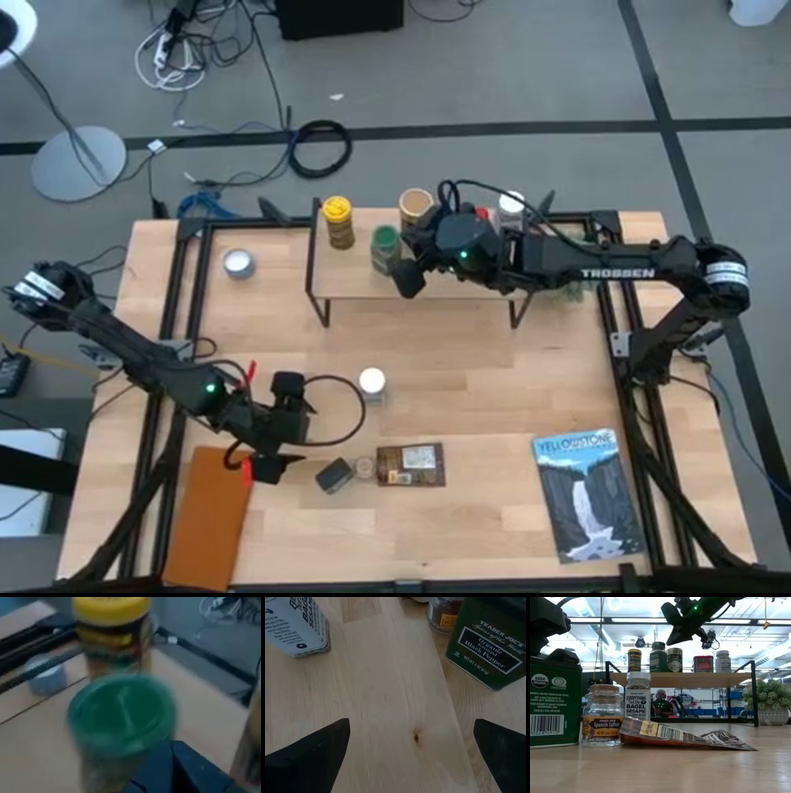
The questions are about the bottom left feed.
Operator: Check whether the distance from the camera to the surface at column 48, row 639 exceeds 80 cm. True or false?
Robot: False.
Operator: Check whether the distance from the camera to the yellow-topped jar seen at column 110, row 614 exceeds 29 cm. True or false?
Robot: False.
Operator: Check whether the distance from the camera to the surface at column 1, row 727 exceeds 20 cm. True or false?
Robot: True.
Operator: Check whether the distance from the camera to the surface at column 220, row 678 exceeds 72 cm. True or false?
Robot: True.
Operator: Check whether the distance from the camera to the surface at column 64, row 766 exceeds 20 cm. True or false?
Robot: True.
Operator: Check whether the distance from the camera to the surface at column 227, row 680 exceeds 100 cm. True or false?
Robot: True.
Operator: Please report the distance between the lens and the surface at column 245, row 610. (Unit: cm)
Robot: 216.9 cm.
